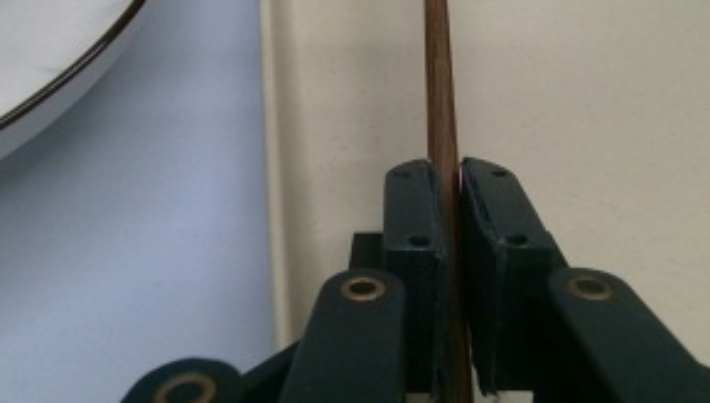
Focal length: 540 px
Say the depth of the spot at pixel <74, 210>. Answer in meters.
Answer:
From the viewpoint of this photo, the spot at pixel <74, 210> is 0.116 meters away.
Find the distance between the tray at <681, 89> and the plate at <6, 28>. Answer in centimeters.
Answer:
As the crow flies, the tray at <681, 89> to the plate at <6, 28> is 17.9 centimeters.
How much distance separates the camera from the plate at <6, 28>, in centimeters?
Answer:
The plate at <6, 28> sits 12.9 centimeters from the camera.
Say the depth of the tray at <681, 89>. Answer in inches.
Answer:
The tray at <681, 89> lies at roughly 5.8 inches from the camera.
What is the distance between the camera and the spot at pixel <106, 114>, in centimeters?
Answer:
The spot at pixel <106, 114> has a depth from the camera of 12.8 centimeters.
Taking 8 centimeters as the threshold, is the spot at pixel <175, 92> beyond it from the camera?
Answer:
Yep
